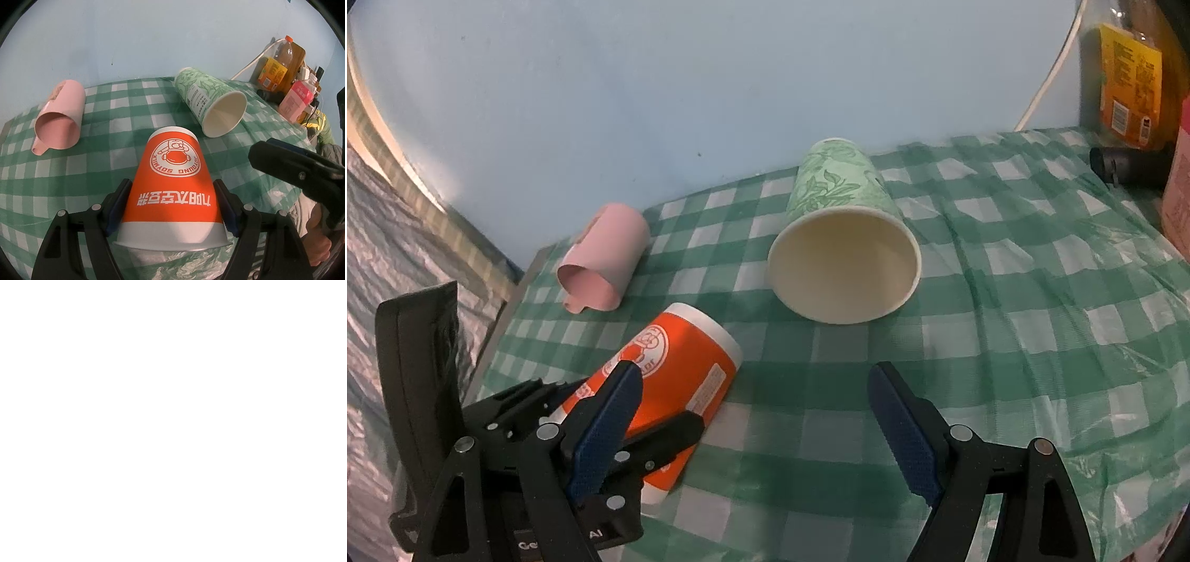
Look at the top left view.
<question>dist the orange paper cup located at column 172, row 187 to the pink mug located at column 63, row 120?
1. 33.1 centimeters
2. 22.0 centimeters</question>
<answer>2.</answer>
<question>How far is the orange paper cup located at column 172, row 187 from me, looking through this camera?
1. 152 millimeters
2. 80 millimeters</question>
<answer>2.</answer>
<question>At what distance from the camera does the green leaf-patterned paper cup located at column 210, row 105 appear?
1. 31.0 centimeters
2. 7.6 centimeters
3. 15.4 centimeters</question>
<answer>3.</answer>
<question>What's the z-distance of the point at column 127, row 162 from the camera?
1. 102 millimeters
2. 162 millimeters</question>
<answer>2.</answer>
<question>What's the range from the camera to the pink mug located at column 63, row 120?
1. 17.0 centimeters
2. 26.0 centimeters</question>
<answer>1.</answer>
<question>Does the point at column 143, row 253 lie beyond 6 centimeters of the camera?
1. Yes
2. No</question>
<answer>1.</answer>
